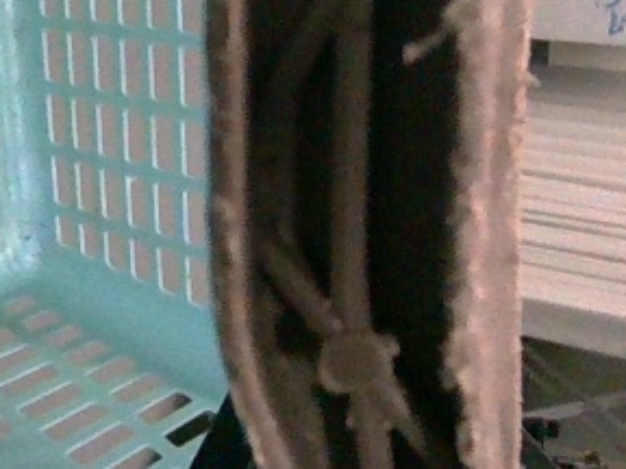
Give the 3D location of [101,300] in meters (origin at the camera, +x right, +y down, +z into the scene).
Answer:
(-0.087, 0.027, 0.355)

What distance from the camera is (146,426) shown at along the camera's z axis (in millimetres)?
309

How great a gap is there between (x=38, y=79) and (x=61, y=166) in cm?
3.7

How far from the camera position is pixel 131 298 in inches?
13.59

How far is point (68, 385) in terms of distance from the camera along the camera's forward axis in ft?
1.06

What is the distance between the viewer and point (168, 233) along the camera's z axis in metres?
0.32

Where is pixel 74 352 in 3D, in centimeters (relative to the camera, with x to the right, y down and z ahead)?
(-9.4, 4.6, 34.1)

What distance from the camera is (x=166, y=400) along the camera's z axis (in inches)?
12.65

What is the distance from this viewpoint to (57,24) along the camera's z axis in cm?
32.5

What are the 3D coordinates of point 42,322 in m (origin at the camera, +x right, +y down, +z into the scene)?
(-0.111, 0.036, 0.355)

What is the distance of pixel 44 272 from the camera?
371 millimetres

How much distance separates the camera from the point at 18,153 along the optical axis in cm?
35.7

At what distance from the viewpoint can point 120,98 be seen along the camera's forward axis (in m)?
0.32
